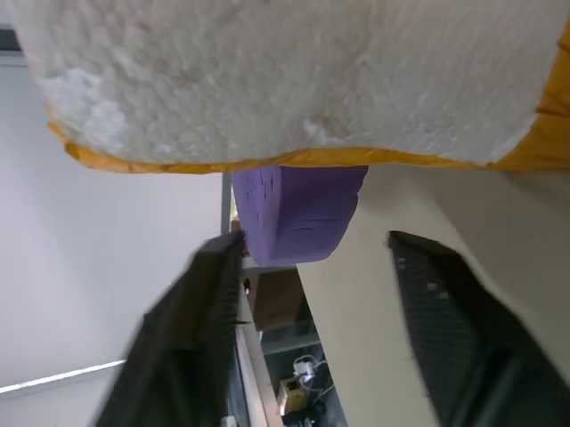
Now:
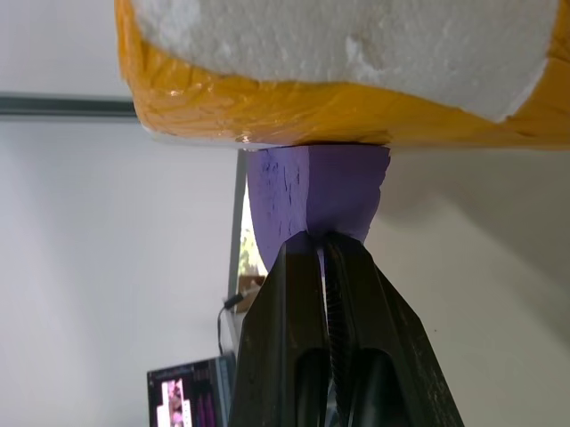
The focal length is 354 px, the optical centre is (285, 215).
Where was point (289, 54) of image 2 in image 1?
moved
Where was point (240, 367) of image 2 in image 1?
on the gripper
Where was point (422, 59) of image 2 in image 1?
moved
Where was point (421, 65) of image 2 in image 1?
moved
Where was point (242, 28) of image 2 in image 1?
moved
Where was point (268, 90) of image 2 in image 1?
moved
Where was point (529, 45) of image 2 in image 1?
on the gripper
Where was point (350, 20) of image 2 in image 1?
moved
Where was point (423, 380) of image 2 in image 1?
on the gripper
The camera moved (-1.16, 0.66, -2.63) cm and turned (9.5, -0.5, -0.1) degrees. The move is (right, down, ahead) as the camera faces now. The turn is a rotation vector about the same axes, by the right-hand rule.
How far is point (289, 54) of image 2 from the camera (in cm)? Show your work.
Same point in image 1: it moved, so can't triangulate
Depth by eye ≈ 5.2 cm
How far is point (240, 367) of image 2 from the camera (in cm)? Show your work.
Same point in image 1: it moves with the camera, so can't triangulate
Depth by eye ≈ 6.1 cm
